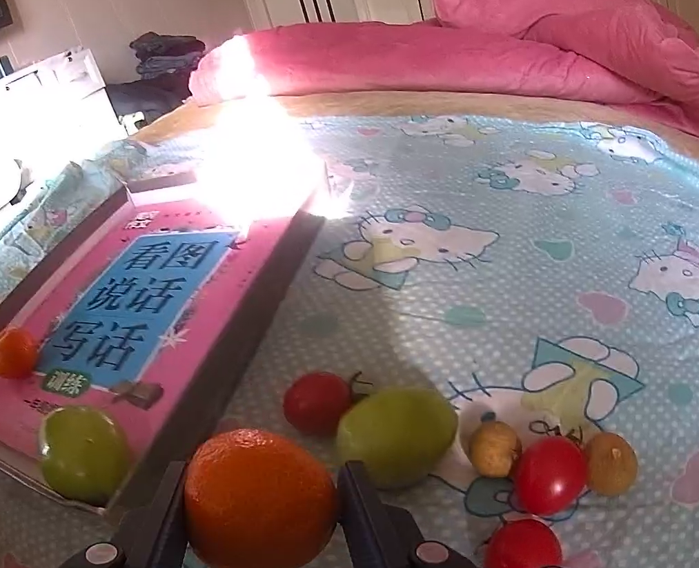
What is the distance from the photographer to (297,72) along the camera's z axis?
0.752 m

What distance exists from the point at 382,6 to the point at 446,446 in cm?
279.1

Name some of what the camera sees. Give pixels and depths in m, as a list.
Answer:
- tray [253, 321]: 0.222 m
- green fruit [393, 436]: 0.150 m
- Hello Kitty sheet [582, 267]: 0.253 m

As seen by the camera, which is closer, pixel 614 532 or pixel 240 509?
pixel 240 509

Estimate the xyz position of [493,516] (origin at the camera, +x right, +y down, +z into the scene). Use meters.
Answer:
(0.061, 0.087, 0.143)

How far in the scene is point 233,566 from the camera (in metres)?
0.083

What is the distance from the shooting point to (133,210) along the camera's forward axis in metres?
0.401

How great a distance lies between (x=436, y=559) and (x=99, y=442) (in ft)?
0.461

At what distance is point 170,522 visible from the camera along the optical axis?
0.074 m

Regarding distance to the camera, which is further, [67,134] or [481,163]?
[67,134]

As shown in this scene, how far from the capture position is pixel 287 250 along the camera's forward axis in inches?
10.38

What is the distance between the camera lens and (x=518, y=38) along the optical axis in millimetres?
679

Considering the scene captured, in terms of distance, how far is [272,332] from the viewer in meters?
0.236

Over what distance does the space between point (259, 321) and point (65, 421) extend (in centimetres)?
11.7

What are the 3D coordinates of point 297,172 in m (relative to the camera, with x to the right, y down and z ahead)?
(-0.041, -0.095, 0.349)

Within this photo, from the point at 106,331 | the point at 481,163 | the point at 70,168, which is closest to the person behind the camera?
the point at 106,331

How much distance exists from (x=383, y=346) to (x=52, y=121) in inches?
61.49

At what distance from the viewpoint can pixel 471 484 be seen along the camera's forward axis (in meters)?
0.156
